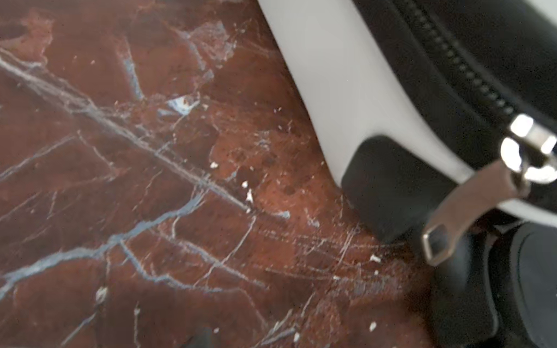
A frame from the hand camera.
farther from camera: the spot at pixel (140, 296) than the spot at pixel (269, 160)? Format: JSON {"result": false}
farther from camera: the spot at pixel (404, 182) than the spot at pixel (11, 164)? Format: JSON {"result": false}
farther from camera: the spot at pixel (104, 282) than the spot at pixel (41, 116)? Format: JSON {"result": false}
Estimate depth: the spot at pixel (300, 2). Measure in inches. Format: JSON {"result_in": 5.8}
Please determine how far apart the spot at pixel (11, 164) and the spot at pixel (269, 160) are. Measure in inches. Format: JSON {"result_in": 3.7}
